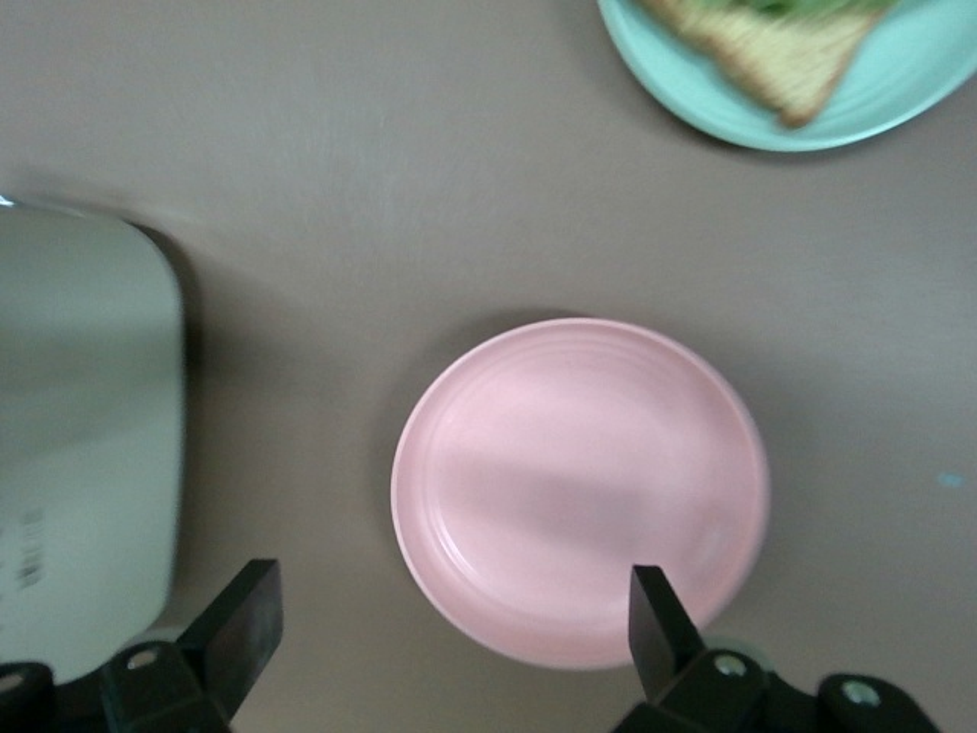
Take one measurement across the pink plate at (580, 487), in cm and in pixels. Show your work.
Physical size ≈ 20.5 cm
Edges: (411, 572), (747, 410)
Size in the image = √((747 − 411)² + (572 − 410)²) = 373 px
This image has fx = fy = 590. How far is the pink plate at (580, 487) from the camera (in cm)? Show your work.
Depth = focal length × physical size ÷ size in the image = 590 × 20.5 ÷ 373 = 32.4 cm
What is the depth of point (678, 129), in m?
0.299
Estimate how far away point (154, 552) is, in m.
0.317
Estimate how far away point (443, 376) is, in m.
0.311
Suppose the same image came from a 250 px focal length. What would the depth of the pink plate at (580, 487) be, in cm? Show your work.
Depth = focal length × physical size ÷ size in the image = 250 × 20.5 ÷ 373 = 13.7 cm
